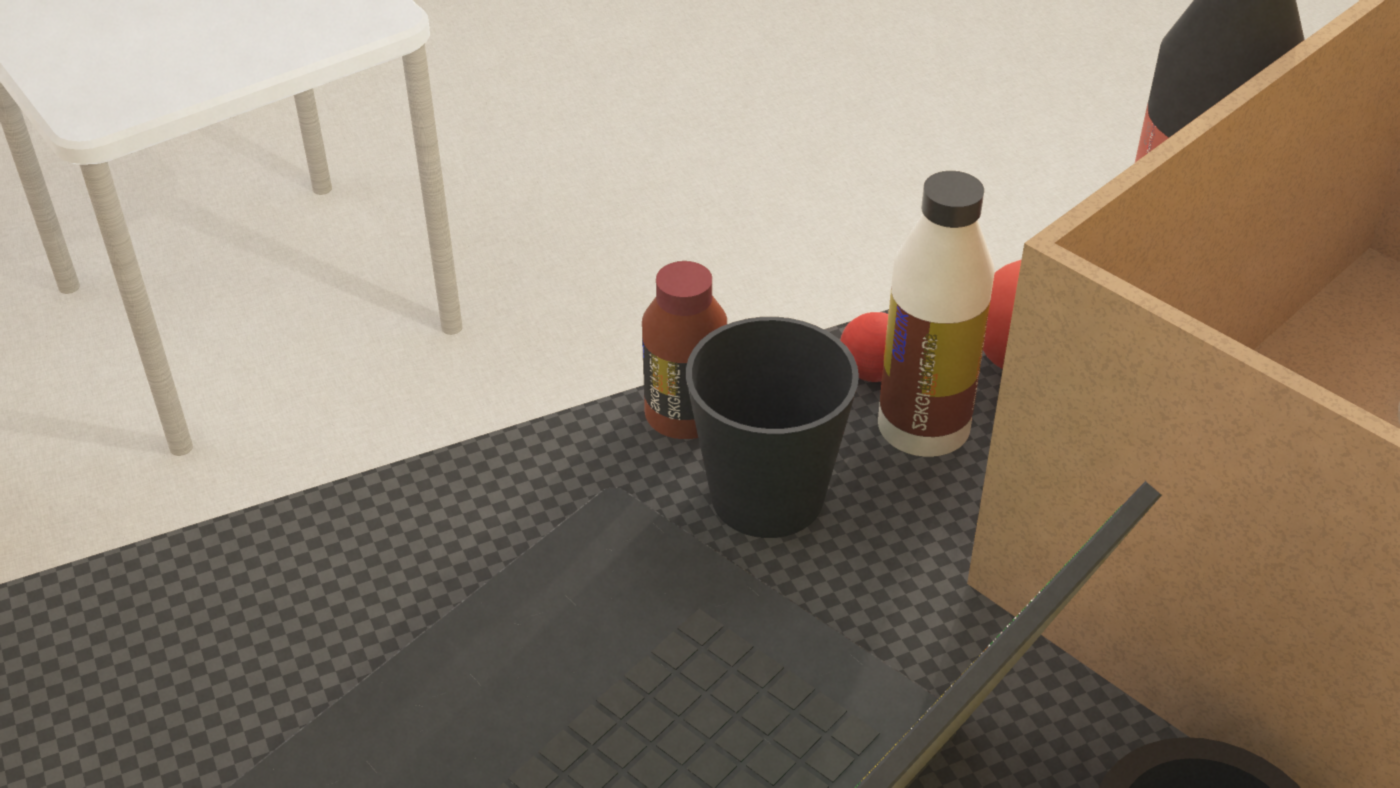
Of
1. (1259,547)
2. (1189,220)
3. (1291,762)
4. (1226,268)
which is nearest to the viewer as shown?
(1259,547)

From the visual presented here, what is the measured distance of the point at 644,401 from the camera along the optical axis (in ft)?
3.051

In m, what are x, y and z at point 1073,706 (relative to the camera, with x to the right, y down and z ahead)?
(0.178, 0.149, 0.790)

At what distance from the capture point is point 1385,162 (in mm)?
974

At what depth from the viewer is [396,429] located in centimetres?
205.7

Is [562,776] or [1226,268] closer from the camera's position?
[562,776]

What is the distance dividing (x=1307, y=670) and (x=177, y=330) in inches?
70.10

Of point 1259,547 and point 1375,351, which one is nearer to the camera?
point 1259,547

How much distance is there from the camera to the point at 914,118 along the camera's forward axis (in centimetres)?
254.8

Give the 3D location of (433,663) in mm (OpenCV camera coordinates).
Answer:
(-128, 129, 794)

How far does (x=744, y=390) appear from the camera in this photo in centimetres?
87.9

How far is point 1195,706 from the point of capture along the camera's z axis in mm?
763

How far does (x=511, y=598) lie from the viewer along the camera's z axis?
82.3 centimetres

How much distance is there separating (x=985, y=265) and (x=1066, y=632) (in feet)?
0.612

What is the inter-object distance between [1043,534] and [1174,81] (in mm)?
251

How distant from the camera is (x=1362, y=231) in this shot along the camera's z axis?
101.0 centimetres

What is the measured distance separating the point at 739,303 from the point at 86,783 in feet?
5.043
